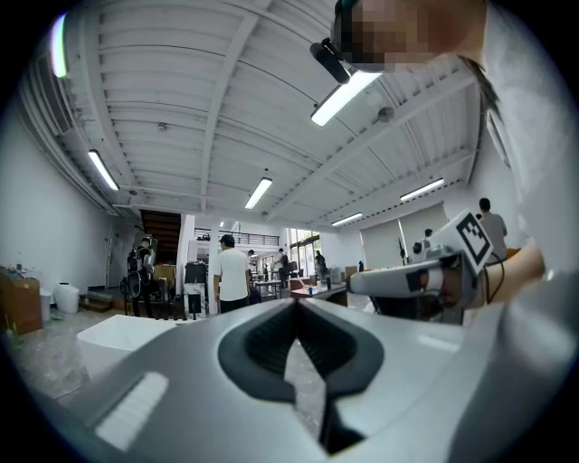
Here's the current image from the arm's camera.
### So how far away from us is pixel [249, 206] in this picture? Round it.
Approx. 2.99 m.

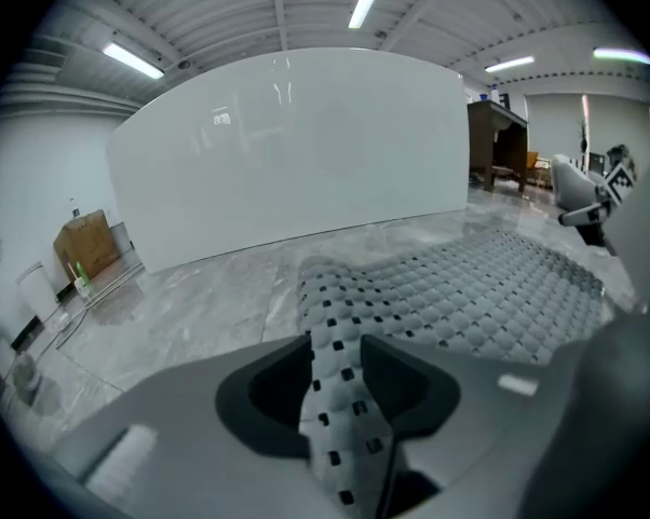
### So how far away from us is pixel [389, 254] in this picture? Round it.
Approx. 0.32 m.

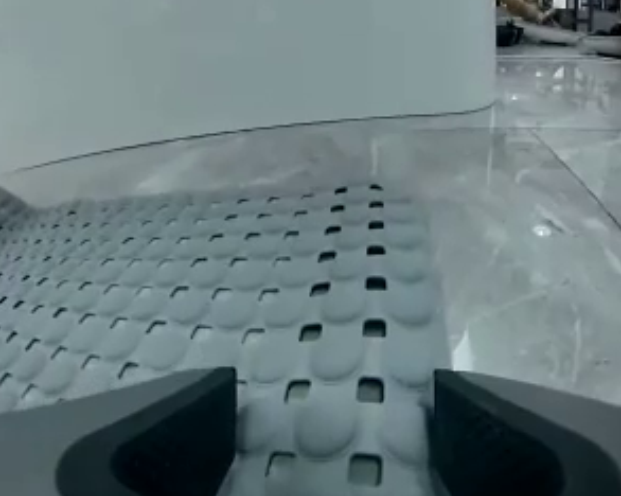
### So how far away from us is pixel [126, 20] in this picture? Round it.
Approx. 0.39 m.

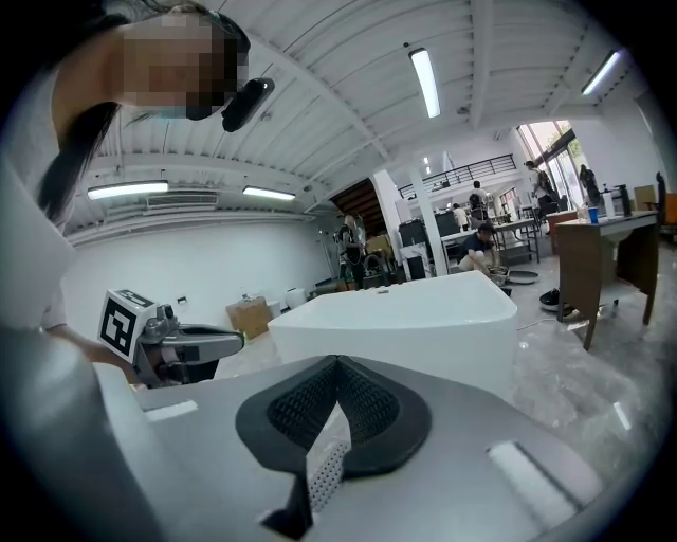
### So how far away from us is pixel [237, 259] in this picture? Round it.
Approx. 3.26 m.

